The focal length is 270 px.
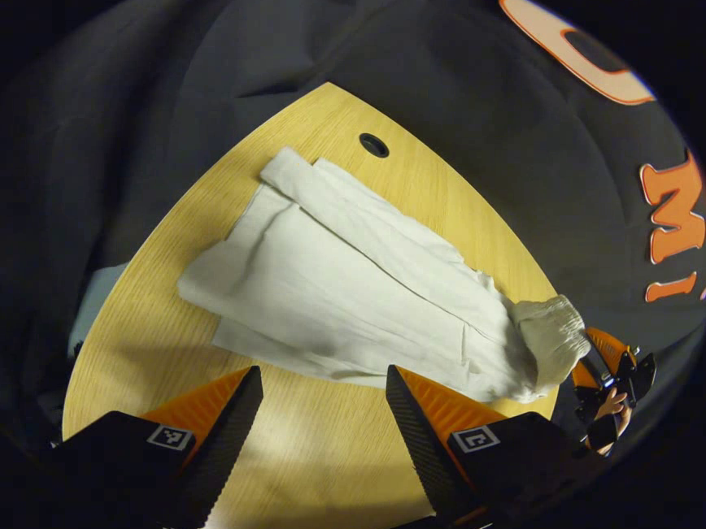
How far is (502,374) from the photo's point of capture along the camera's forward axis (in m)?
0.355

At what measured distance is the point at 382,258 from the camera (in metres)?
0.275

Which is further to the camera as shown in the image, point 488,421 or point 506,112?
point 506,112

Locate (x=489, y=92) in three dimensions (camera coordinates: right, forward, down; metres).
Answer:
(0.253, 0.313, -0.339)

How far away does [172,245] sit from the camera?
6.70 inches

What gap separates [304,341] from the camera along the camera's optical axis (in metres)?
0.202

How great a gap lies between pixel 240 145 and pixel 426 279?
0.915ft

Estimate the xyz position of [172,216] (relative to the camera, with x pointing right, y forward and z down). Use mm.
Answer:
(-149, 176, -46)

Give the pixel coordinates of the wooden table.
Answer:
[310, 464]

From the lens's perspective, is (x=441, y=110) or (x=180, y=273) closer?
(x=180, y=273)

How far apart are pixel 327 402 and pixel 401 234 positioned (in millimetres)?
220

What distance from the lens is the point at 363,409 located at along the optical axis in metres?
0.214

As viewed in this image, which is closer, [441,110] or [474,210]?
[441,110]

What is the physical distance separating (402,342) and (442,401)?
0.161 m

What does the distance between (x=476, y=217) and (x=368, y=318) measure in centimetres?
37.9

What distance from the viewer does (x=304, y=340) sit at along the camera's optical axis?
0.203 meters

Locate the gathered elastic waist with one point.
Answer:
(546, 338)

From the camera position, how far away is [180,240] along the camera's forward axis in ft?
0.575

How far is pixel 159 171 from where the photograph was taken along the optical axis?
1.263 ft
